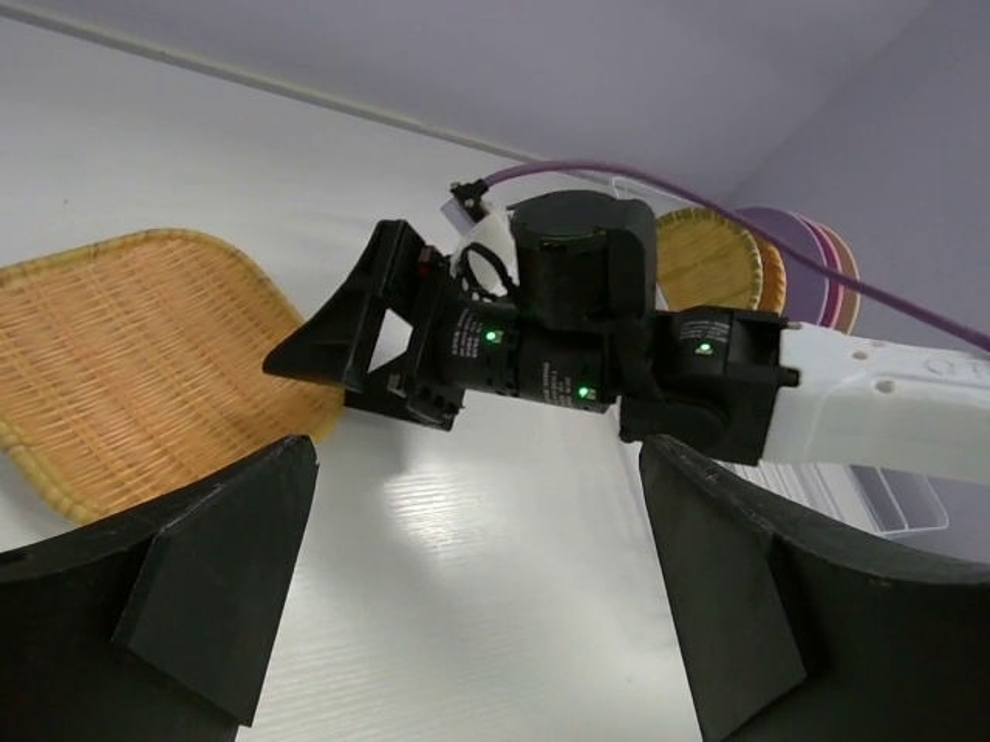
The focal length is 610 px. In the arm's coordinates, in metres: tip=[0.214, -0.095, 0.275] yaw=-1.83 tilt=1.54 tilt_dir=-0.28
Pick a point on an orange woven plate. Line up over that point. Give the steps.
Orange woven plate: at (139, 336)
Going straight down, the gripper lands at: (262, 659)
Error right in the picture ≈ -0.117 m
Error up in the picture ≈ 0.172 m
Picture right, in the arm's axes = (cos(yaw), sin(yaw)) = (cos(-1.83), sin(-1.83)) = (-0.256, -0.967)
Picture up, in the arm's axes = (-sin(yaw), cos(yaw)) = (0.967, -0.256)
Move = error right * picture right + error up * picture up = -0.117 * (-0.256, -0.967) + 0.172 * (0.967, -0.256) = (0.196, 0.069) m
Target = tip + move = (0.214, -0.095) + (0.196, 0.069) = (0.410, -0.026) m
Distance to move = sqrt(0.196^2 + 0.069^2) = 0.208 m
Already lined up (within 0.02 m)? 0.208 >= 0.02, so no
